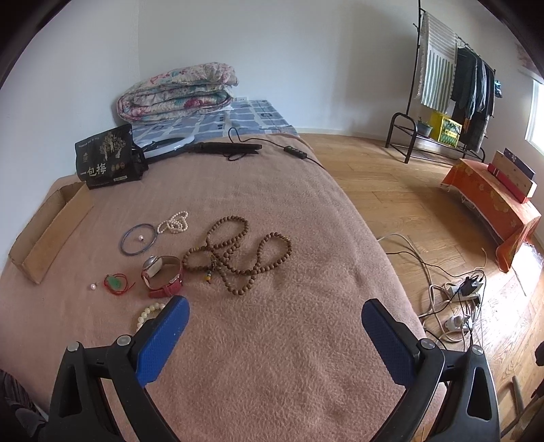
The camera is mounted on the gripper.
How far off is the surface at [255, 191] from whoever took this picture? No need to be exact. Approx. 390 mm.
Hey, which is nearer the camera, the surface at [305, 405] or the surface at [149, 369]? The surface at [149, 369].
Tell me the distance between the surface at [149, 369] and the surface at [311, 345]. No need to be exact. Approx. 175 mm.
What is the distance between the camera and the surface at [311, 345]? No need to be exact. Approx. 197 mm.
How distant is the surface at [271, 90] from the surface at [255, 269]? No need to be exact. Approx. 1649 mm.
Report the depth value at the surface at [271, 90]. No need to be exact. Approx. 1384 mm.
How far back from the lens is the surface at [255, 269]? No need to be exact. Approx. 256 mm.
